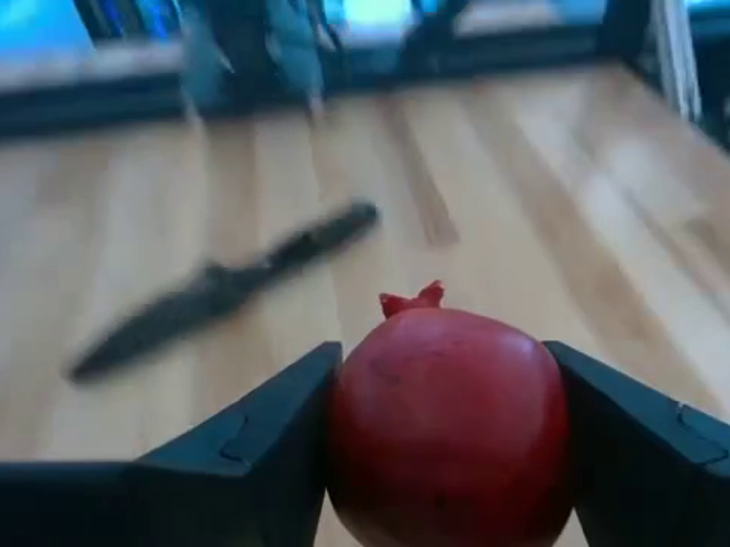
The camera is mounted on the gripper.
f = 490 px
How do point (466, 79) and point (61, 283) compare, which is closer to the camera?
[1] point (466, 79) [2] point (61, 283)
[2] point (61, 283)
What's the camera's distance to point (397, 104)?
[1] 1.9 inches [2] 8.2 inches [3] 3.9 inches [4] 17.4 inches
[4] 17.4 inches
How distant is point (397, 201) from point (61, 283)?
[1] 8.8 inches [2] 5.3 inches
[1] 8.8 inches
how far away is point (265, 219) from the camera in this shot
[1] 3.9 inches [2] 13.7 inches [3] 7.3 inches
[2] 13.7 inches
